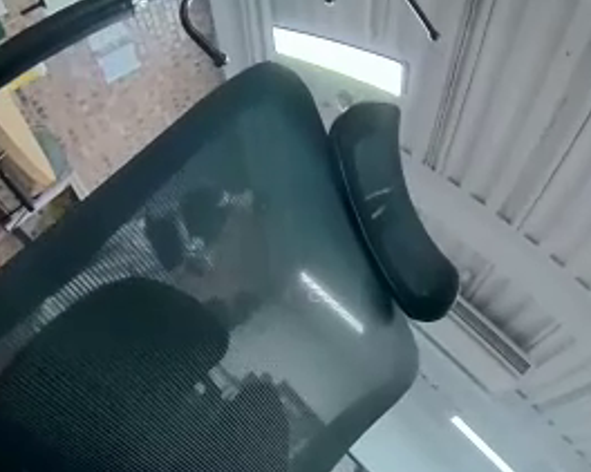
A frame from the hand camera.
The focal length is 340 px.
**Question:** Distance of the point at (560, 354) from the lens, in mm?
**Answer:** ~2170 mm

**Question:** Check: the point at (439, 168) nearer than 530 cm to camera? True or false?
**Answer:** true

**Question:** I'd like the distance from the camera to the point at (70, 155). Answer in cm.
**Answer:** ~263.5 cm

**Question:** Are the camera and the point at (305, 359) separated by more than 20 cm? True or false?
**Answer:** true

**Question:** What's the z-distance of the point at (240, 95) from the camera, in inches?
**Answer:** ~14.2 in

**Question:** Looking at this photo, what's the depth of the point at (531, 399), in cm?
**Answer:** ~263.1 cm

